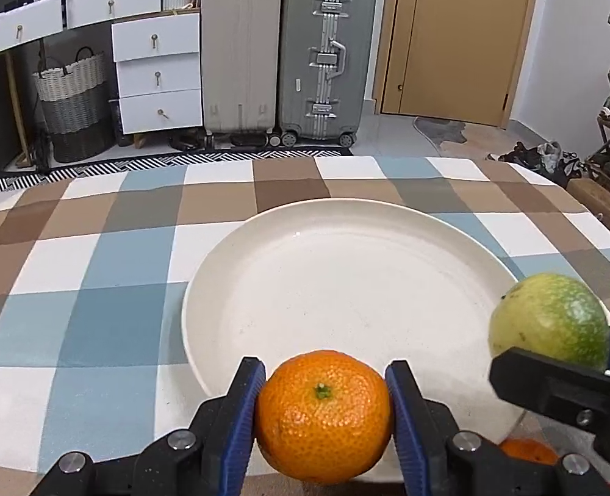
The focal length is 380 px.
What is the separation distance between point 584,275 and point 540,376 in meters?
0.285

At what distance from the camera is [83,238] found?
31.6 centimetres

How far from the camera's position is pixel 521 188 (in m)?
0.455

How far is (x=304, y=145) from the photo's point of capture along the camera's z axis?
1.740 meters

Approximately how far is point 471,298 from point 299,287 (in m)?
0.132

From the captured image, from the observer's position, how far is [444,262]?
291mm

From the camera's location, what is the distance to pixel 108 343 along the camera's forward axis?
227 millimetres

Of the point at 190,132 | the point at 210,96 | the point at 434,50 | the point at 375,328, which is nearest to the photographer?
the point at 375,328

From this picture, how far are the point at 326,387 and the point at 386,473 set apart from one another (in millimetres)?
91

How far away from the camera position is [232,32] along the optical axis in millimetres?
1379

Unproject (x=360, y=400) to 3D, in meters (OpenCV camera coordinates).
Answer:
(0.014, 0.040, 0.093)

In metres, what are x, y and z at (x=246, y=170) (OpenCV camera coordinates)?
(-0.068, -0.090, 0.424)

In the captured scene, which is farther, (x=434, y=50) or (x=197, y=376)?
(x=434, y=50)

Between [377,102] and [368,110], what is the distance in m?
0.079

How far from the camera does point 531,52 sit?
203.5cm

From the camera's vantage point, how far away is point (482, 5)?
71.96 inches

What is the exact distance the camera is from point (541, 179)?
1.617 ft

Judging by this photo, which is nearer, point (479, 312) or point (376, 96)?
point (479, 312)

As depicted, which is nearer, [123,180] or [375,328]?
[375,328]

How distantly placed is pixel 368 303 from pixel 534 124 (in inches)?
103.56

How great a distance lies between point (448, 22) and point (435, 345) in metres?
2.364

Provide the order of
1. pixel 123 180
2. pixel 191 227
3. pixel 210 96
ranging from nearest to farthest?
pixel 191 227 → pixel 123 180 → pixel 210 96

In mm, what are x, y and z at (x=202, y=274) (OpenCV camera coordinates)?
(-68, 17, 244)
